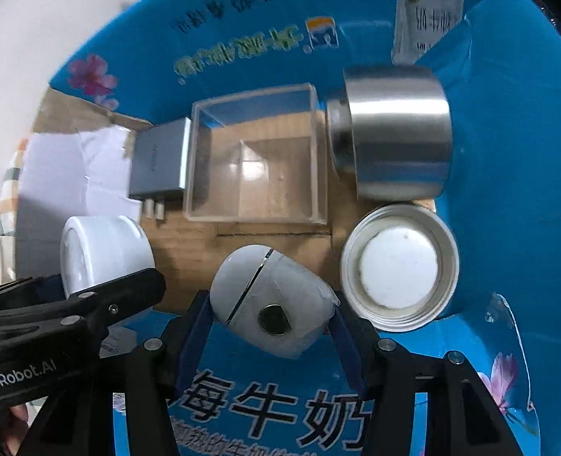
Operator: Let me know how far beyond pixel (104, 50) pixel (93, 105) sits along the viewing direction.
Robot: 1.4 in.
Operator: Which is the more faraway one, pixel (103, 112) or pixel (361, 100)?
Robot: Pixel (103, 112).
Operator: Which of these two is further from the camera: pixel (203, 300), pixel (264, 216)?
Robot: Pixel (264, 216).
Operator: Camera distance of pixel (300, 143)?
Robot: 5.3 in.
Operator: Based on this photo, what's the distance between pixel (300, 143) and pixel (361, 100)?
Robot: 1.9 in.
